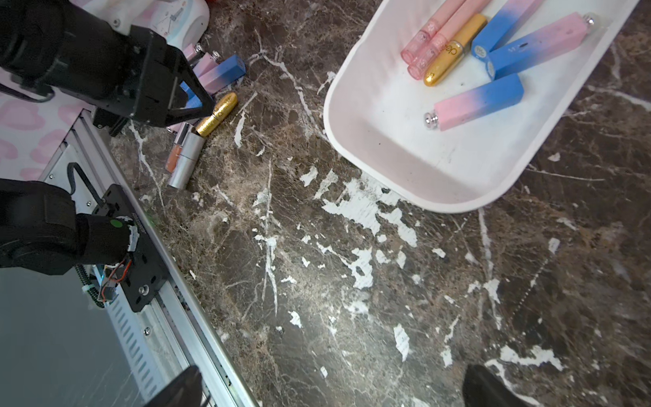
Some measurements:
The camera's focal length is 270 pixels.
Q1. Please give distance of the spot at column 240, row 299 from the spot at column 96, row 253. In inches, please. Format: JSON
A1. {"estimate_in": 8.1}

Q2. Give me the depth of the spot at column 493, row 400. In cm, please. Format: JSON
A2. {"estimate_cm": 7.5}

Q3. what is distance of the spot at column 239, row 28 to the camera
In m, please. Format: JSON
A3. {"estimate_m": 0.412}

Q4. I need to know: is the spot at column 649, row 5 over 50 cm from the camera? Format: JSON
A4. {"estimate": false}

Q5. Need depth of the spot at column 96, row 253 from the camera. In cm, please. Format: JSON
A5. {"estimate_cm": 36.1}

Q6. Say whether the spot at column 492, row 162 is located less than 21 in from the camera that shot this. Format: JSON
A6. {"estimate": true}

